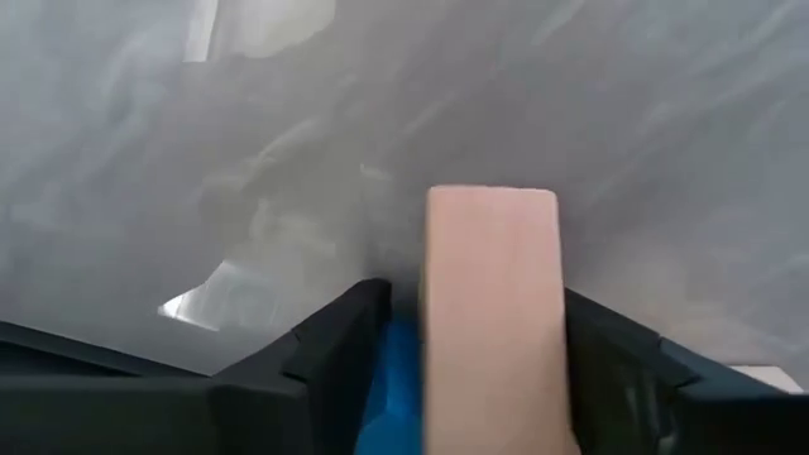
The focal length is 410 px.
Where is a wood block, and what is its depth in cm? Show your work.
Position in the image: (496, 360)
Edges: (425, 321), (563, 319)
Apparent size = sqrt((563 - 425)^2 + (321 - 319)^2) = 138 px
Actual size ≈ 2.7 cm
Distance from the camera = focal length * actual size / apparent size = 410 * 2.7 / 138 = 8.0 cm
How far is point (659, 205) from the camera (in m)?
0.100
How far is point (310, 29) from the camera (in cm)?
7.4
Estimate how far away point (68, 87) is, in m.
0.077
